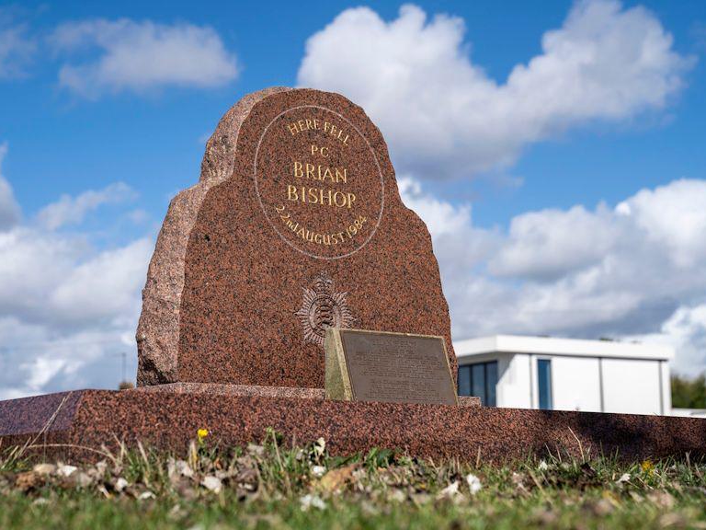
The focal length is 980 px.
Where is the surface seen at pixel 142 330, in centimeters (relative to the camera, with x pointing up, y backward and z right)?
(-61, -901, -195)

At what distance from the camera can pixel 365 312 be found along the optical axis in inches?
397

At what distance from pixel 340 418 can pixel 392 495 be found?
184cm

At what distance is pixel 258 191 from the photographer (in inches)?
378

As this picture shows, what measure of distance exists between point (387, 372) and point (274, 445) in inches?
95.1

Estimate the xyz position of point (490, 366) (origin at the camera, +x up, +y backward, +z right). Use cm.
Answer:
(-388, -3775, 525)

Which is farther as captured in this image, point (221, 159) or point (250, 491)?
point (221, 159)

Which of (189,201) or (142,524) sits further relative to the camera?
(189,201)

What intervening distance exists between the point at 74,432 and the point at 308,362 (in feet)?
11.4

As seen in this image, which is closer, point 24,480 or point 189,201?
point 24,480

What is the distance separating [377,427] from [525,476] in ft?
3.98

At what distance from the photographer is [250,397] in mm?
7179

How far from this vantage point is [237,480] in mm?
5914

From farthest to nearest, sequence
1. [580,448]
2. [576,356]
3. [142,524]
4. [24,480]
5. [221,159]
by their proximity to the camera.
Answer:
1. [576,356]
2. [221,159]
3. [580,448]
4. [24,480]
5. [142,524]

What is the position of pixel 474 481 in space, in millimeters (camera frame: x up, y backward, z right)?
(-1422, -6482, 799)

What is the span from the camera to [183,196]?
9491mm

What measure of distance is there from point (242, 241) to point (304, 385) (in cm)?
151

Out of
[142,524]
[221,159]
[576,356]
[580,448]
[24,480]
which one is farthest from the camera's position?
[576,356]

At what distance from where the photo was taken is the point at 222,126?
9.99 metres

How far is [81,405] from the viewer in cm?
647

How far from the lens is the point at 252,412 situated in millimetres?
7133

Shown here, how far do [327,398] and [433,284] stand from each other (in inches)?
105

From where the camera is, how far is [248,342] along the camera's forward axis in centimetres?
917
